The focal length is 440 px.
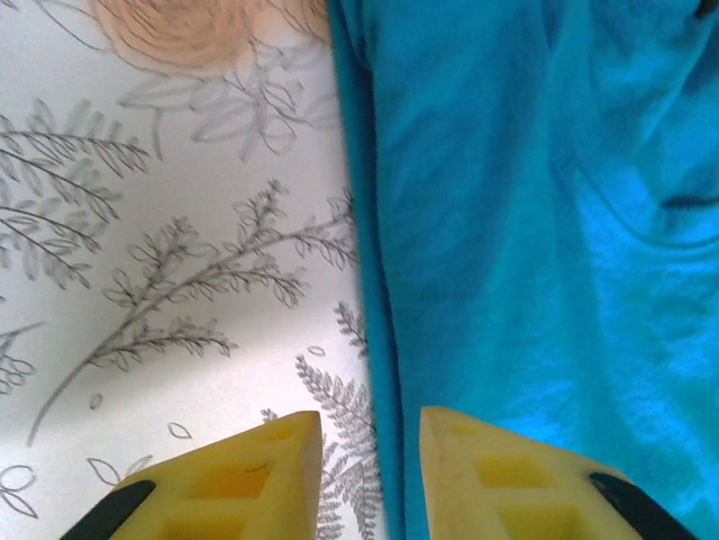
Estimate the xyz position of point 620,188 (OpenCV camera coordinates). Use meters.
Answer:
(0.092, -0.029, 0.156)

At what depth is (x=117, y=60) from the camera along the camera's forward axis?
101 mm

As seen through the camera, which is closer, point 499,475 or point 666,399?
point 499,475

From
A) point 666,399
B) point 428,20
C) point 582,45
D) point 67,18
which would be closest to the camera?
point 67,18

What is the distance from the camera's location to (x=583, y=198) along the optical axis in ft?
0.495

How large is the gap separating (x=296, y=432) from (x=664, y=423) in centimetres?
17.4

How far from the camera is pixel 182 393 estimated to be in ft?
0.383

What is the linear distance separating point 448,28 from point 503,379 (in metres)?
0.107

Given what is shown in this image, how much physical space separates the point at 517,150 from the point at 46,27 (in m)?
0.122

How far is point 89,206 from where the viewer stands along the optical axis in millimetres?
102

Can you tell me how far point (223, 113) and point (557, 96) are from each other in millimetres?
103

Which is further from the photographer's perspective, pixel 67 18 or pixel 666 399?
pixel 666 399

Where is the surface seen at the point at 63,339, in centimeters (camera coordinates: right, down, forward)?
(-7.2, 1.6, 10.4)

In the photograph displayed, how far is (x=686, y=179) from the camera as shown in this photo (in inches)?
6.49

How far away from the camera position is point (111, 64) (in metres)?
0.101

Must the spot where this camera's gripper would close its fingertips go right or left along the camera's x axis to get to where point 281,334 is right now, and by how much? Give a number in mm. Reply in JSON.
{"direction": "left", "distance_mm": 25}

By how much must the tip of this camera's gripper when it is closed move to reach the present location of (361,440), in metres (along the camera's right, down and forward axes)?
(-0.003, 0.020, 0.047)

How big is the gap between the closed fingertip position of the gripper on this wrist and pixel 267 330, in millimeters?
45

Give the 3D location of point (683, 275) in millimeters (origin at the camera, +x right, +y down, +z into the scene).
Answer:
(128, 2, 173)

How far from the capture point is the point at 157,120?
0.106m

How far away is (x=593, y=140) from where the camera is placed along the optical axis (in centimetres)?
14.9

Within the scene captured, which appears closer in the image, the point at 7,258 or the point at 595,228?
the point at 7,258

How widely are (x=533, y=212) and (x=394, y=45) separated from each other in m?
0.065

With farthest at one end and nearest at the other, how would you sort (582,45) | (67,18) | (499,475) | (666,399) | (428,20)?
(666,399), (582,45), (428,20), (67,18), (499,475)

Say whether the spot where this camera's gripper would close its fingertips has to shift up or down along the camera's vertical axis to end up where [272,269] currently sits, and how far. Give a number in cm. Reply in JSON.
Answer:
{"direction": "up", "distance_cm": 3.5}

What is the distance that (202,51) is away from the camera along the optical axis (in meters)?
0.108
